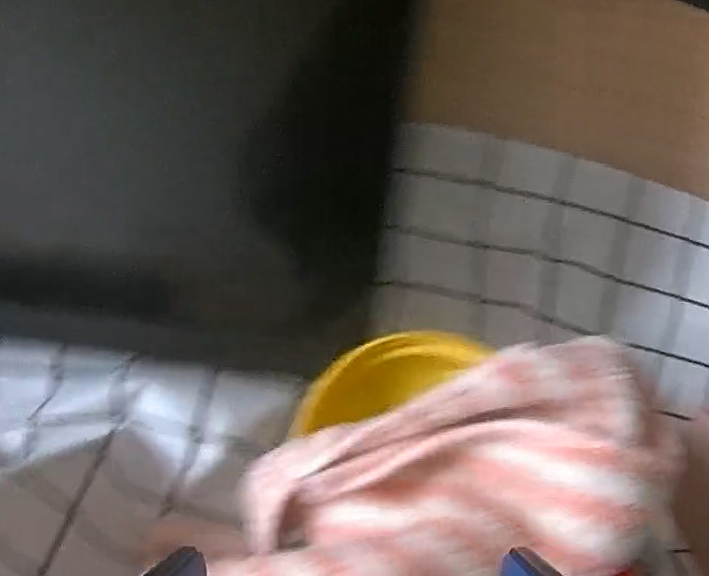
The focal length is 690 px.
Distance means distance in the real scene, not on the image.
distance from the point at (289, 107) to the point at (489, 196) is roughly 17 centimeters
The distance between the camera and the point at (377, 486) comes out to 21 centimeters.
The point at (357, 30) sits 26 centimeters from the camera.
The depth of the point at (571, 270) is 41 centimeters.
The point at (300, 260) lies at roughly 28 centimeters from the camera.
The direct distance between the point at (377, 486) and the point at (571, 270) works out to 25 centimeters.
